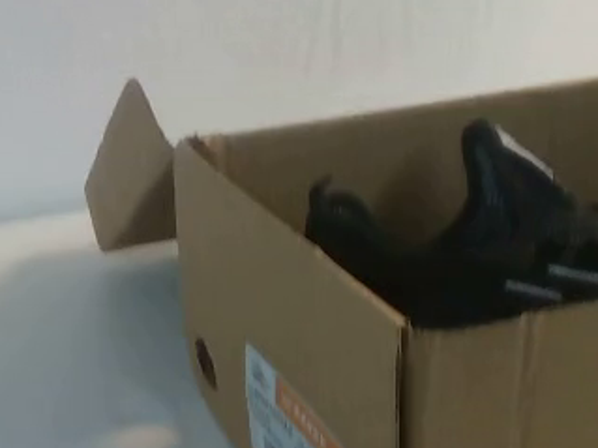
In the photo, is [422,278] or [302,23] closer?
[422,278]

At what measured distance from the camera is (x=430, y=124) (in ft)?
1.76

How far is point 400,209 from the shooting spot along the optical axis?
545 millimetres

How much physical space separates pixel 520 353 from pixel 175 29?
0.51 metres

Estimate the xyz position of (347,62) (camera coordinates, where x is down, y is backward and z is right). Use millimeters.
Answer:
(-115, -841, 34)

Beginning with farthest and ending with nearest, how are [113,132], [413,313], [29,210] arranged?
[29,210], [113,132], [413,313]

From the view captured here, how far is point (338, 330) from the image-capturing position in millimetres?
351

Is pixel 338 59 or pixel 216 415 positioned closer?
pixel 216 415

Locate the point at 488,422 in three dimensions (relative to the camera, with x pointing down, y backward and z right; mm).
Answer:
(56, -325, 53)

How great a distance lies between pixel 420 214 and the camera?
1.808 feet

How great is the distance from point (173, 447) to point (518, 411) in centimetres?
20.2

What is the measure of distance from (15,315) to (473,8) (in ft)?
1.39

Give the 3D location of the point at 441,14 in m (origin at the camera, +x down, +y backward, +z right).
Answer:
(-0.150, -0.856, 0.101)

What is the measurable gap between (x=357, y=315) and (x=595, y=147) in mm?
283

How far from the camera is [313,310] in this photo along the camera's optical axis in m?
0.37

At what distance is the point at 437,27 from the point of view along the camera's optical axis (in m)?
0.86

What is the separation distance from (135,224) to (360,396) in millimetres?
297

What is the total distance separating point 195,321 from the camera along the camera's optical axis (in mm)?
505

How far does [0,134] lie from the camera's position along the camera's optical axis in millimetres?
758

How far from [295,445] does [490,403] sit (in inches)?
4.03

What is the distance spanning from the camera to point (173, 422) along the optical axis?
0.51m

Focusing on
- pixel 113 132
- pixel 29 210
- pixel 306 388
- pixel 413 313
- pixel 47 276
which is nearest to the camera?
pixel 306 388

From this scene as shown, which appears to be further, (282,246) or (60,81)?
(60,81)
